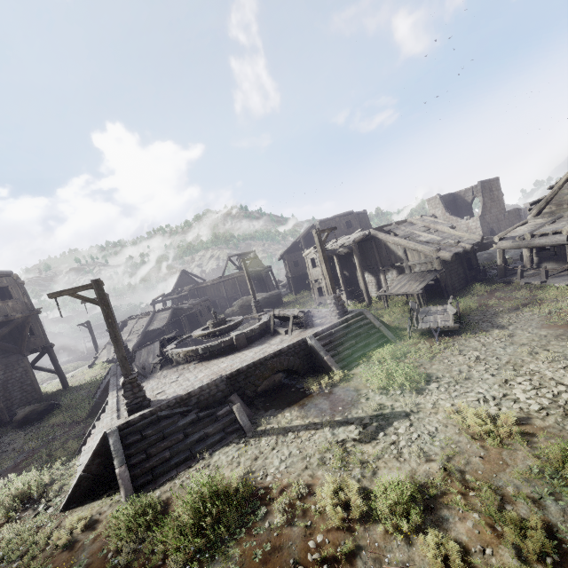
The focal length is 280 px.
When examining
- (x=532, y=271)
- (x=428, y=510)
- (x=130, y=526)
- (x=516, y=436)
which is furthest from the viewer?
(x=532, y=271)

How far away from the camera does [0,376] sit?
18.9m

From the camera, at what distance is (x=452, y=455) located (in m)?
6.30

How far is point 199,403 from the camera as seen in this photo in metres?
10.3

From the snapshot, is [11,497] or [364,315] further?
[364,315]

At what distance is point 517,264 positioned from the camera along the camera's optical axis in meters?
20.9

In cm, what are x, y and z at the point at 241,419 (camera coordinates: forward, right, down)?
(974, -145, 464)

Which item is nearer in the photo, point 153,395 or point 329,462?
point 329,462

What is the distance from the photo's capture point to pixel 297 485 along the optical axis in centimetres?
673

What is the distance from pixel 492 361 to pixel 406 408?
3770mm

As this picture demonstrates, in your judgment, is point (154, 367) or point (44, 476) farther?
point (154, 367)

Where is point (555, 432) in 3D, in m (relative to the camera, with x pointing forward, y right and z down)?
(6.17, 5.89, 3.23)

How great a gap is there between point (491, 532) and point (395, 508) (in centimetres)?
148

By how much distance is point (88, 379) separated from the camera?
24203 millimetres

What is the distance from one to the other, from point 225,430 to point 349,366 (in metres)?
5.72

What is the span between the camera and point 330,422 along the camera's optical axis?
8.80 meters

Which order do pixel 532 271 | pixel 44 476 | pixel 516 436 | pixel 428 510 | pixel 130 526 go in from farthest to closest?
pixel 532 271
pixel 44 476
pixel 130 526
pixel 516 436
pixel 428 510

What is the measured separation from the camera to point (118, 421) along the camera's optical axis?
941 cm

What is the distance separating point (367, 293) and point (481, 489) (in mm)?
17312

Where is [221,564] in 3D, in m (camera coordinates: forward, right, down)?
(5.36, -1.18, 5.28)

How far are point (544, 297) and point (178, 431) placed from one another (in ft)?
56.3

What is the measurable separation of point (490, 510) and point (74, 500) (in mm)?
10568

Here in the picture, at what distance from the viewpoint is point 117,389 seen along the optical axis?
43.8ft
